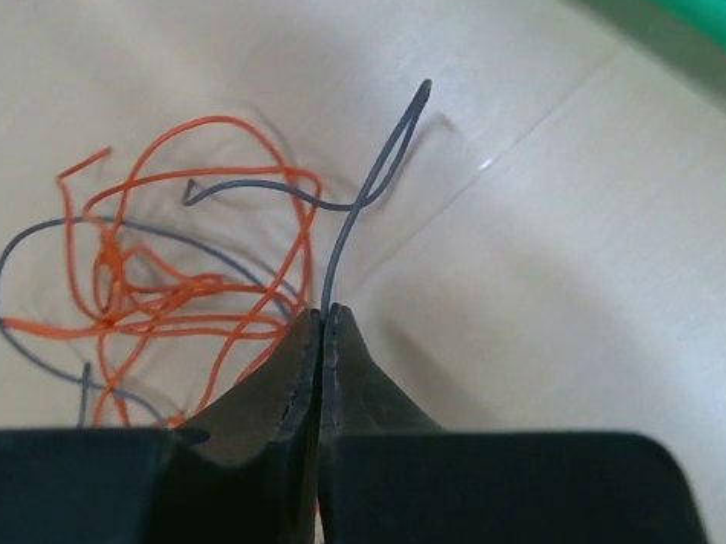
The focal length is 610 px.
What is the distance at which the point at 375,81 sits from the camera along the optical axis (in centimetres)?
17.5

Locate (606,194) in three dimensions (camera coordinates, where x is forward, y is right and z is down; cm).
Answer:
(16.2, 6.5, -2.1)

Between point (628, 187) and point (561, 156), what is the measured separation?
0.063ft

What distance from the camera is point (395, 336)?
178 mm

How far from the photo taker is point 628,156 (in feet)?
0.53

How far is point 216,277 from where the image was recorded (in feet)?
0.62

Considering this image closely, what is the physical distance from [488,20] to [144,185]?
0.12 m

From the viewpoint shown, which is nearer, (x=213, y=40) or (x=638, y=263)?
(x=638, y=263)

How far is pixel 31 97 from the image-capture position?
0.670ft

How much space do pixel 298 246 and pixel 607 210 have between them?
0.288ft

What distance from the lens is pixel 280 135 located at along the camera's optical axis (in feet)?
0.60

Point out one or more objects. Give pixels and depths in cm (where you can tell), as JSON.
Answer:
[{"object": "tabletop", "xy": [592, 223], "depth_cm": 16.3}, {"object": "thin cables", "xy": [185, 255]}]

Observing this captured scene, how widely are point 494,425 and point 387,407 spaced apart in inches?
3.76

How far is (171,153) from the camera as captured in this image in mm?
192

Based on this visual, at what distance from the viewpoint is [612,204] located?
16.2 centimetres

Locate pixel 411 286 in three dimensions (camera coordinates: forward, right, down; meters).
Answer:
(0.176, 0.014, 0.004)

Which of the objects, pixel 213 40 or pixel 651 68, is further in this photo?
pixel 213 40
